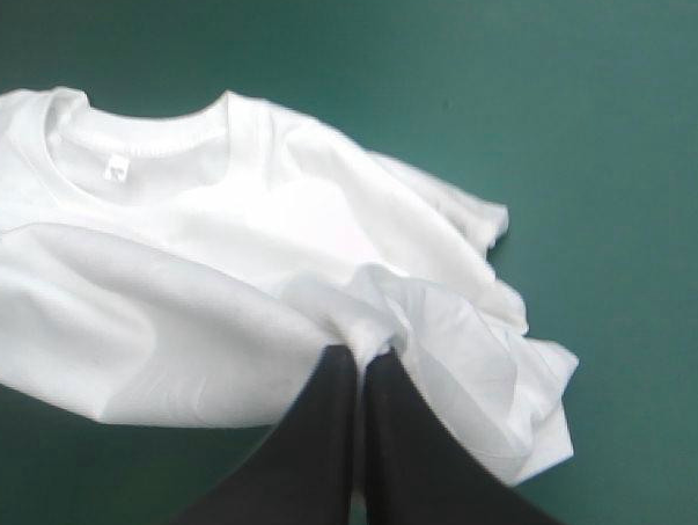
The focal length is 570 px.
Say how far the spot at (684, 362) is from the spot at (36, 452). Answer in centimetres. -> 37.6cm.
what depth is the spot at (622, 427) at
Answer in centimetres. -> 28.5cm.
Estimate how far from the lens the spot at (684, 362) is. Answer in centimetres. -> 28.2cm.
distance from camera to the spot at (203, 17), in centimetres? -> 40.0cm.
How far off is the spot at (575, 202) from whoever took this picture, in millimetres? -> 309mm.
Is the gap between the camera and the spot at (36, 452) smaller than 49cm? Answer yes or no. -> Yes.
